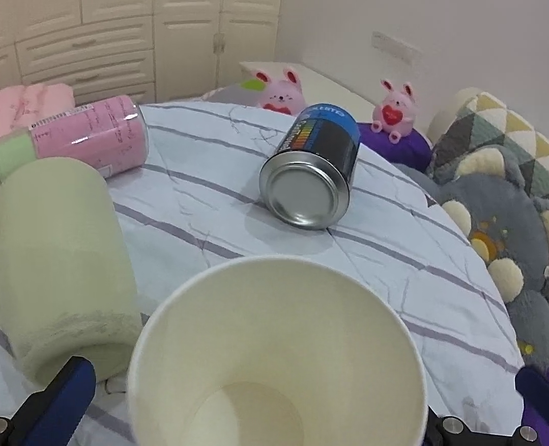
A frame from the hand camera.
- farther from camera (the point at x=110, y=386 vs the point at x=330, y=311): The point at x=110, y=386
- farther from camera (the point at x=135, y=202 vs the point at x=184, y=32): The point at x=184, y=32
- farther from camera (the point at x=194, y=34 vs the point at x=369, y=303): The point at x=194, y=34
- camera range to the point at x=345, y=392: 97 mm
